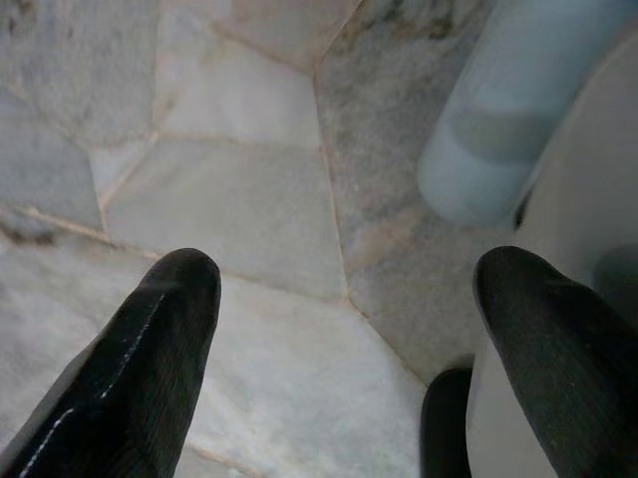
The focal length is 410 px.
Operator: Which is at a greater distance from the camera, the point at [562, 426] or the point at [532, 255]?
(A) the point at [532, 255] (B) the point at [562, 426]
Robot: A
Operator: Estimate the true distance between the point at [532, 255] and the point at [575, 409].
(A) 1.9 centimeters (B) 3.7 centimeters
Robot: B
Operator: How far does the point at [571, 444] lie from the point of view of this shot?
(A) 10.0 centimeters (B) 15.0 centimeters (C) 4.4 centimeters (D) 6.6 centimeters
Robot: D
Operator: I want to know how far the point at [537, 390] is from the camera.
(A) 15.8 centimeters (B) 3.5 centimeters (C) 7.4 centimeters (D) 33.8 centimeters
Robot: C
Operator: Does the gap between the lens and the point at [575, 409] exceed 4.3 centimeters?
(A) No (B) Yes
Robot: B
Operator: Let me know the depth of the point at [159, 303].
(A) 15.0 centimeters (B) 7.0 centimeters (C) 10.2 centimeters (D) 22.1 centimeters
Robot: B
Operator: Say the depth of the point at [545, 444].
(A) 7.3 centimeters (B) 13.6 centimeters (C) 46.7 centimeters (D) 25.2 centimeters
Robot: A
